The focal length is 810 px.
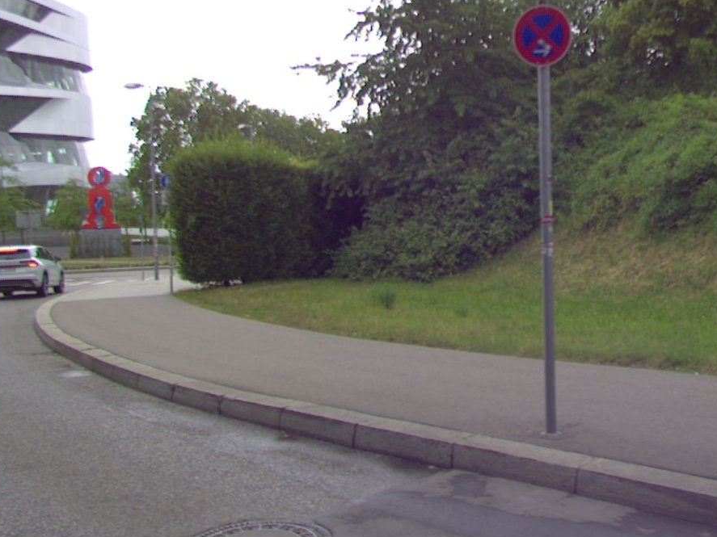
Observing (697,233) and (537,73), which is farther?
(697,233)

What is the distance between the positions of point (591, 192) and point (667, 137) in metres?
2.52

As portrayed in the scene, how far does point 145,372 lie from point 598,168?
14824 mm

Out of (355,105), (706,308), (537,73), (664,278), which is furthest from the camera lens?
(355,105)

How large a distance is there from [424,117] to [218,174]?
21.1 ft

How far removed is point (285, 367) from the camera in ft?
30.7

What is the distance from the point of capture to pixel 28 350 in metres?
14.5

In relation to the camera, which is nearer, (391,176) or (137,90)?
(391,176)

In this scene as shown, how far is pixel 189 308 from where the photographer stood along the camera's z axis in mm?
18756

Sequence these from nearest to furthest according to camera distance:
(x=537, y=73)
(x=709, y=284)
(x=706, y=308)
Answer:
(x=537, y=73), (x=706, y=308), (x=709, y=284)

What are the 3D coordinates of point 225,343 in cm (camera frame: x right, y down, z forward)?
(-185, 104, 1200)

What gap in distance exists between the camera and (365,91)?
2696 centimetres

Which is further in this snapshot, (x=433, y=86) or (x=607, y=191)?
(x=433, y=86)

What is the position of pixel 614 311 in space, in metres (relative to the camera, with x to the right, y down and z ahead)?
(4.57, 0.75, 13.96)

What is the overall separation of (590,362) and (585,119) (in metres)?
17.4

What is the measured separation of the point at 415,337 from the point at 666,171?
25.9 feet

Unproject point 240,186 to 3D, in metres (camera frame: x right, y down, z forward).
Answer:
(-3.18, -2.21, 22.95)

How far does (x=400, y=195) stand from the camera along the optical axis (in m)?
24.6

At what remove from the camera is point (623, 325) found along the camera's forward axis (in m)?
11.8

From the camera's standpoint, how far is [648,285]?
14610mm

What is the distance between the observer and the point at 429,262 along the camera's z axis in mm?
22222

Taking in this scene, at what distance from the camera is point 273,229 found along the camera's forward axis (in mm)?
24455

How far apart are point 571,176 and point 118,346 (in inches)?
551
